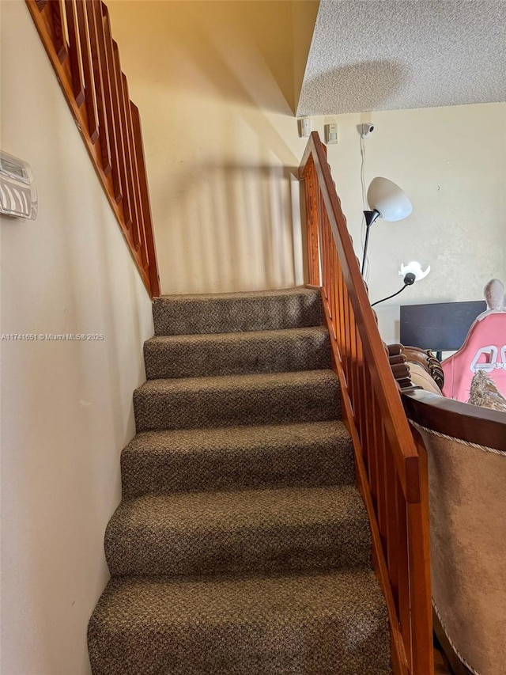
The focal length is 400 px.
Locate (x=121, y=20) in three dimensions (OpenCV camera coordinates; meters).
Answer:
(-0.89, -2.15, 2.68)

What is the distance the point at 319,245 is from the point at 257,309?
1.88 ft

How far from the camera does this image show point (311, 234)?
9.07ft

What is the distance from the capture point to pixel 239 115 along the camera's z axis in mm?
2814

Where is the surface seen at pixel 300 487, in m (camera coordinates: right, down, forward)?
(0.19, 0.60, 1.59)

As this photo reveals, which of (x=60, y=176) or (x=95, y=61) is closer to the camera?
(x=60, y=176)

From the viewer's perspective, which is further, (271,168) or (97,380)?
(271,168)

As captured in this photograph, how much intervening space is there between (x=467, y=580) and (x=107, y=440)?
1.22m

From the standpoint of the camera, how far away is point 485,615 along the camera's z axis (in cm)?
103

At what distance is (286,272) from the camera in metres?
2.97

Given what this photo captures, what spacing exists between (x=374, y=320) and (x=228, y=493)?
0.90 metres

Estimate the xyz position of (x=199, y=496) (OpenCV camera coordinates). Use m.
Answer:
(-0.21, 0.63, 1.56)

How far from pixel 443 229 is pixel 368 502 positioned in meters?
2.35

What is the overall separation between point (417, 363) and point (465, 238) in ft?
5.98

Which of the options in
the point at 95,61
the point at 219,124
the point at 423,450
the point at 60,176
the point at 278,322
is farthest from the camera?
the point at 219,124

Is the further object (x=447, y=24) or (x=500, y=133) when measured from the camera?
(x=500, y=133)

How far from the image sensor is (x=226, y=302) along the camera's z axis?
90.2 inches

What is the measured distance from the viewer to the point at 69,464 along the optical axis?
3.87ft

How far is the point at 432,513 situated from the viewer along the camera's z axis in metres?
1.18

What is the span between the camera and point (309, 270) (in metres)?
2.90

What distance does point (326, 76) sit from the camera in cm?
226

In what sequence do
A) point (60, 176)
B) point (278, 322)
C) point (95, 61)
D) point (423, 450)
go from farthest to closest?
point (278, 322) → point (95, 61) → point (60, 176) → point (423, 450)

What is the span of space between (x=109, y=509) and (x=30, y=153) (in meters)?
1.19
